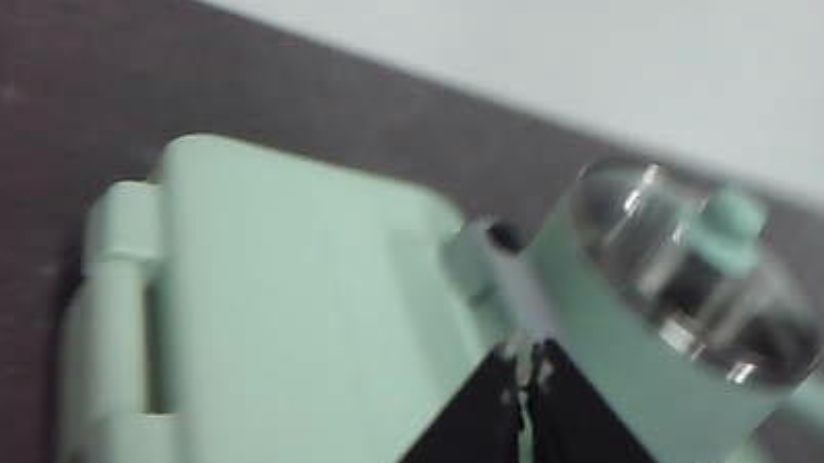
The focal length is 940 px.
* **gripper advance to level with the small steamer at (676, 331):** 25.8 centimeters.
* **the small steamer at (676, 331) lateral displacement:** Right 6.9 centimeters.
